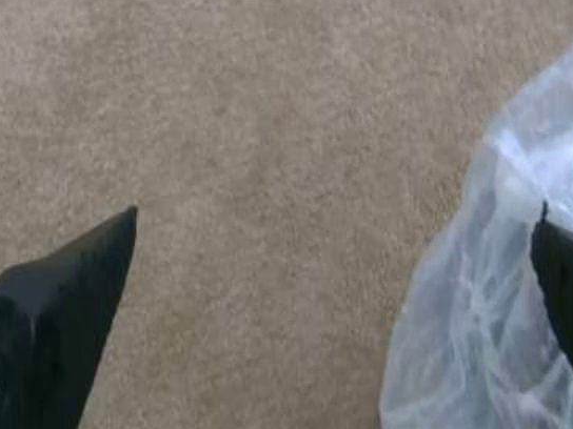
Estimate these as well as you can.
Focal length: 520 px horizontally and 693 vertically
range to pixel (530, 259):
13.4 centimeters
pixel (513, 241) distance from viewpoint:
13.9 centimeters
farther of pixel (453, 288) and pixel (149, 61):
pixel (149, 61)
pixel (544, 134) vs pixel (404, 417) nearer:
pixel (544, 134)
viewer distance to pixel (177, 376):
38.0 centimeters
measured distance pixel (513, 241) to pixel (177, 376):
29.3 centimeters
